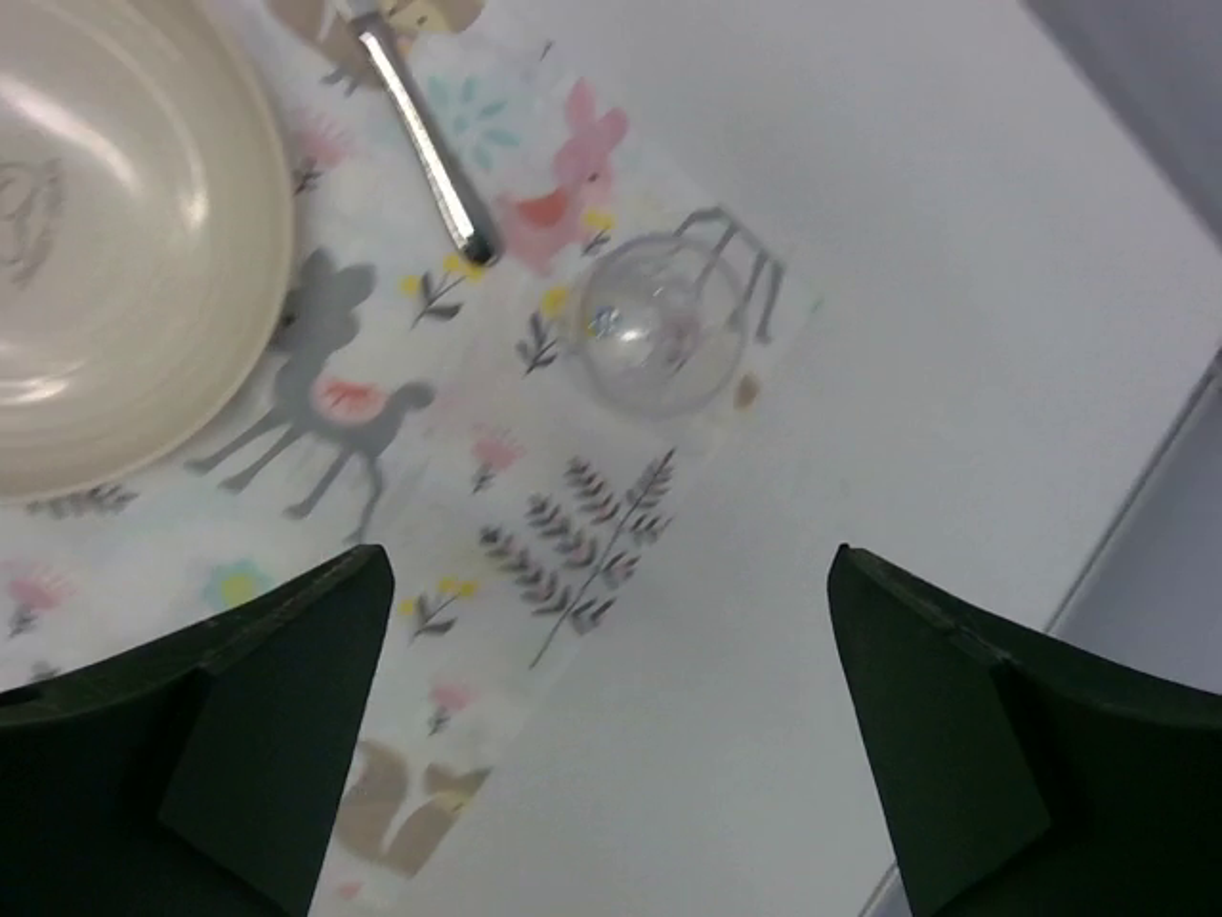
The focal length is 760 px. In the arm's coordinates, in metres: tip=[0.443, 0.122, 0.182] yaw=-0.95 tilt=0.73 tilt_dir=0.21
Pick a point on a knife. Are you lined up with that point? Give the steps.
Knife: pixel (424, 146)
Going straight down, the gripper lands at: (469, 426)
Offset right in the picture ≈ -0.012 m
Offset up in the picture ≈ 0.110 m
Picture right, in the arm's axes = (cos(yaw), sin(yaw)) = (cos(-0.95), sin(-0.95)) = (0.582, -0.813)
Picture up, in the arm's axes = (-sin(yaw), cos(yaw)) = (0.813, 0.582)
Move = offset right × picture right + offset up × picture up = -0.012 × (0.582, -0.813) + 0.110 × (0.813, 0.582) = (0.082, 0.074) m
Goal = tip + move = (0.443, 0.122) + (0.082, 0.074) = (0.525, 0.196) m
Distance to move = √(0.082² + 0.074²) = 0.110 m
Lined up (within 0.02 m)? 0.110 ≥ 0.02, so no
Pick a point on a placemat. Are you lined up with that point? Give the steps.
Placemat: pixel (573, 533)
Going straight down, the gripper lands at: (469, 426)
Offset right in the picture ≈ 0.045 m
Offset up in the picture ≈ -0.052 m
Picture right, in the arm's axes = (cos(yaw), sin(yaw)) = (cos(-0.95), sin(-0.95)) = (0.582, -0.813)
Picture up, in the arm's axes = (-sin(yaw), cos(yaw)) = (0.813, 0.582)
Move = offset right × picture right + offset up × picture up = 0.045 × (0.582, -0.813) + (-0.052) × (0.813, 0.582) = (-0.016, -0.067) m
Goal = tip + move = (0.443, 0.122) + (-0.016, -0.067) = (0.427, 0.055) m
Distance to move = √((-0.016)² + (-0.067)²) = 0.069 m
Lined up (within 0.02 m)? 0.069 ≥ 0.02, so no
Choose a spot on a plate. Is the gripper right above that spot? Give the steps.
Plate: pixel (115, 230)
Going straight down, the gripper lands at: (469, 426)
Offset right in the picture ≈ -0.121 m
Offset up in the picture ≈ 0.077 m
Picture right, in the arm's axes = (cos(yaw), sin(yaw)) = (cos(-0.95), sin(-0.95)) = (0.582, -0.813)
Picture up, in the arm's axes = (-sin(yaw), cos(yaw)) = (0.813, 0.582)
Move = offset right × picture right + offset up × picture up = -0.121 × (0.582, -0.813) + 0.077 × (0.813, 0.582) = (-0.008, 0.143) m
Goal = tip + move = (0.443, 0.122) + (-0.008, 0.143) = (0.435, 0.265) m
Distance to move = √((-0.008)² + 0.143²) = 0.143 m
Lined up (within 0.02 m)? 0.143 ≥ 0.02, so no
